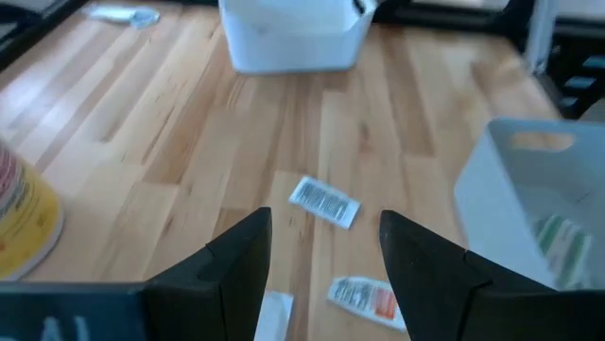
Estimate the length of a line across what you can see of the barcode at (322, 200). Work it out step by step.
Actual span ≈ 4.8 cm
Opposite edges: (300, 190), (345, 212)
Span in pixels = sqrt((345 - 300)^2 + (212 - 190)^2) = 50 px
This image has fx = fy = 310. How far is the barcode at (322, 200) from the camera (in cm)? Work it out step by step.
Distance from the camera = focal length * actual span / span in pixels = 310 * 4.8 / 50 = 29.8 cm
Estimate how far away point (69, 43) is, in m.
0.44
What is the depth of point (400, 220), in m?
0.10
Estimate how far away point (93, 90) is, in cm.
37.6
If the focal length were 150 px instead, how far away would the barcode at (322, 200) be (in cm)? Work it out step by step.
Distance from the camera = focal length * actual span / span in pixels = 150 * 4.8 / 50 = 14.4 cm
